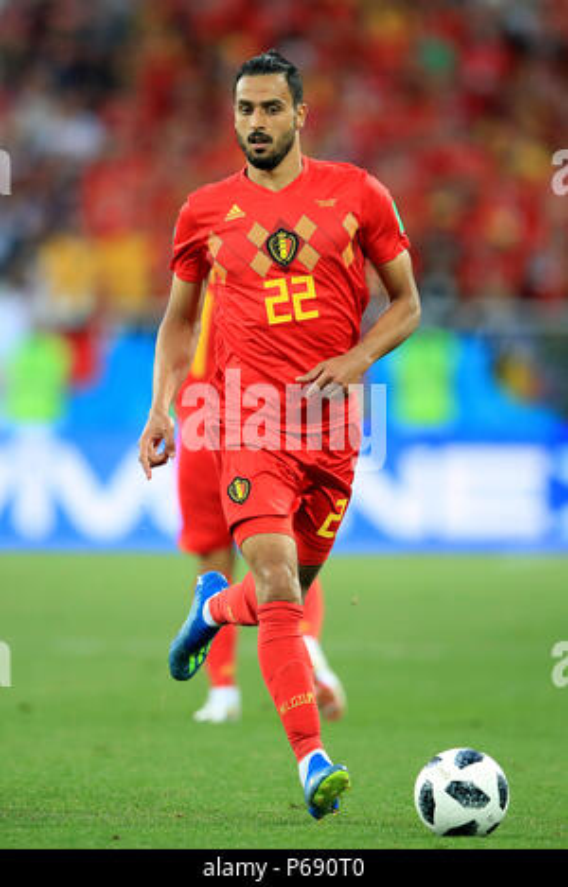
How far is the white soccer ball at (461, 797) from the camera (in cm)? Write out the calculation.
Endpoints: (413, 791), (509, 791)
Actual span ≈ 26.4 cm
Span in the image = 509 − 413 = 96 px
Focal length ≈ 3330 px
Depth = focal length × actual span / span in the image = 3330 × 26.4 / 96 = 915.8 cm
